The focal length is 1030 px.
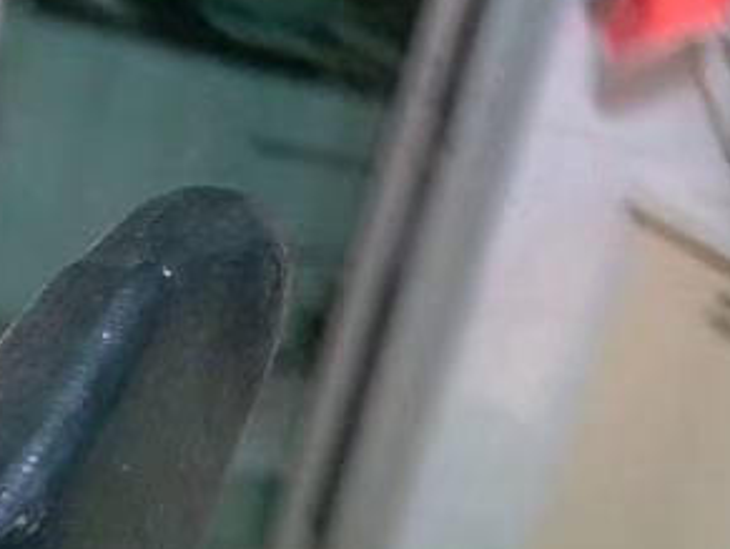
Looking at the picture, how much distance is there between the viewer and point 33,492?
65 millimetres

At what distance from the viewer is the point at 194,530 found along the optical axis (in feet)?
0.282

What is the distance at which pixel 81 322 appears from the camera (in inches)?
2.96

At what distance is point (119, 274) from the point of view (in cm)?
8.0

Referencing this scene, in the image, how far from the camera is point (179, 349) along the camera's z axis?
7.9 centimetres

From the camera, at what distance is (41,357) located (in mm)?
72

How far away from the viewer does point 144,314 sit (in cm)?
7.6
